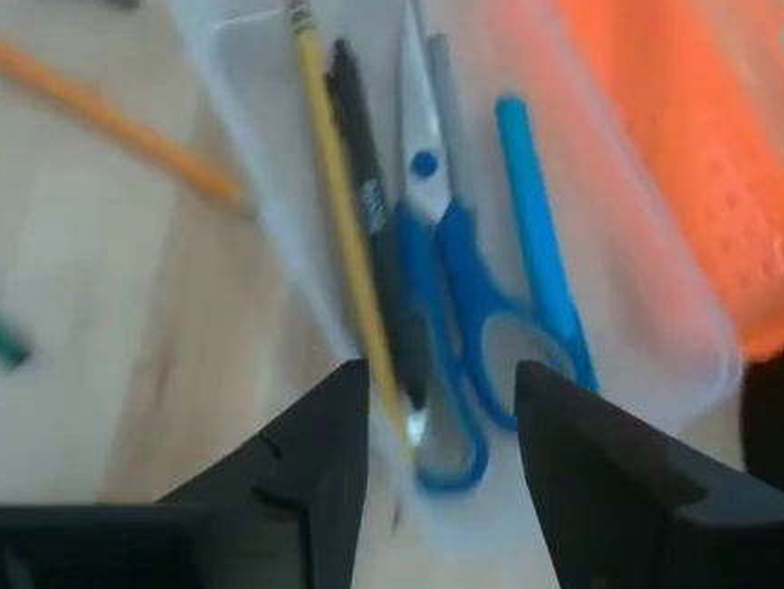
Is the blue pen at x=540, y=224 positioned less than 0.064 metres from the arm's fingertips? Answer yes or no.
No

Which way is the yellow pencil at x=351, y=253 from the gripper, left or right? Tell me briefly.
Left, judging by the image.

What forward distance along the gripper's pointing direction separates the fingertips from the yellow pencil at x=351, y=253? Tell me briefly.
Roughly 0.100 metres ahead of the tips.

